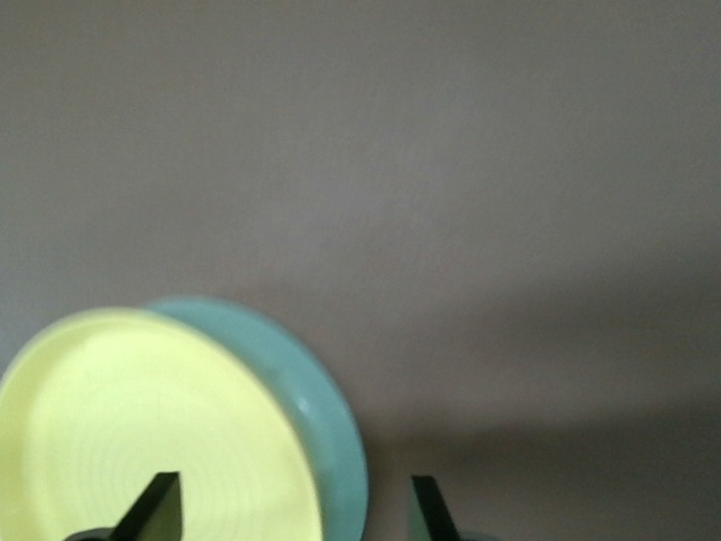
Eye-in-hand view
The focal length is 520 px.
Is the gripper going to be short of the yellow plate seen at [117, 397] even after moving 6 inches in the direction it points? nope
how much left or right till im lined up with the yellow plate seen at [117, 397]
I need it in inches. 4.0 left
